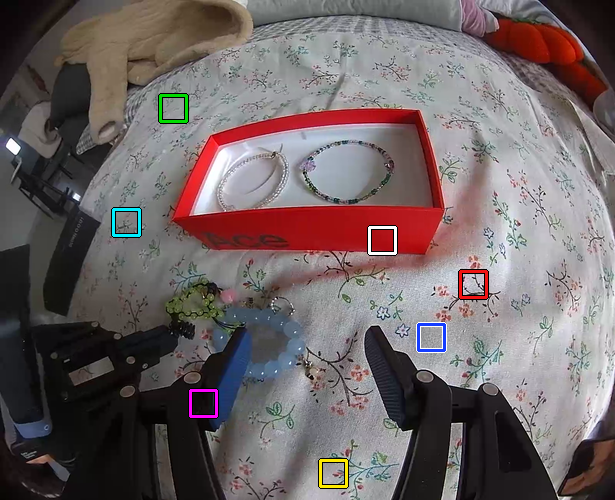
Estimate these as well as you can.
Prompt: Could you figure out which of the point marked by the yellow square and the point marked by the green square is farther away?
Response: the point marked by the green square

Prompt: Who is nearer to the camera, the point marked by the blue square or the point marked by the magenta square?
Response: It looks like the point marked by the magenta square is nearer.

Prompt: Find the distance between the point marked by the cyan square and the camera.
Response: Approximately 23.8 cm.

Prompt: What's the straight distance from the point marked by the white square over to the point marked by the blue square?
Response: Estimated: 7.3 cm.

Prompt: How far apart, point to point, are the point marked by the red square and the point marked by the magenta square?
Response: Just about 17.7 cm.

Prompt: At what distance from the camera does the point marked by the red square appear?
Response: Roughly 14.2 cm from the viewpoint.

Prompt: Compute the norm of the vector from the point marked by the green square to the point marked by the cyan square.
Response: Approximately 31.5 cm.

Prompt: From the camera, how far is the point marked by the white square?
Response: About 14.5 cm.

